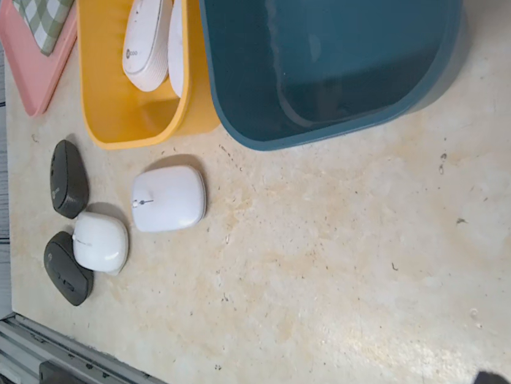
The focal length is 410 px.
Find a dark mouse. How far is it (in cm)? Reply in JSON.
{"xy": [69, 275], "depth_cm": 50.3}
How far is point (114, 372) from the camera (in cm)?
48.2
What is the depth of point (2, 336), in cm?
67.7
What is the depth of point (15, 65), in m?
0.629
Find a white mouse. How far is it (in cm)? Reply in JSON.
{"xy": [102, 237], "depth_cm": 45.7}
